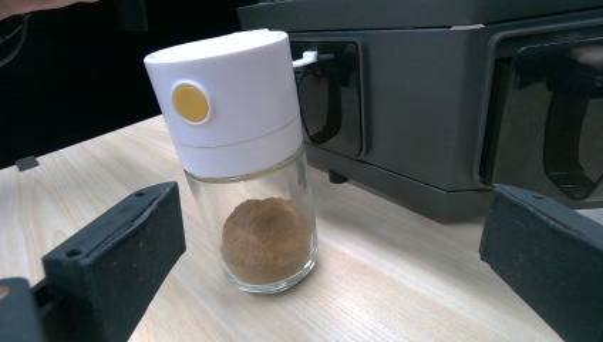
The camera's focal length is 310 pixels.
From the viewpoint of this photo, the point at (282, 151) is 0.127 m away.
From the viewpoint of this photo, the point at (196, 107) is 0.109 m away.
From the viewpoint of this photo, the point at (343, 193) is 0.241 m away.
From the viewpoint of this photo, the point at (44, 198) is 0.302 m away.
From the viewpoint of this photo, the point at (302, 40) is 0.207 m away.
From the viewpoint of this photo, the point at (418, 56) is 0.154 m away.
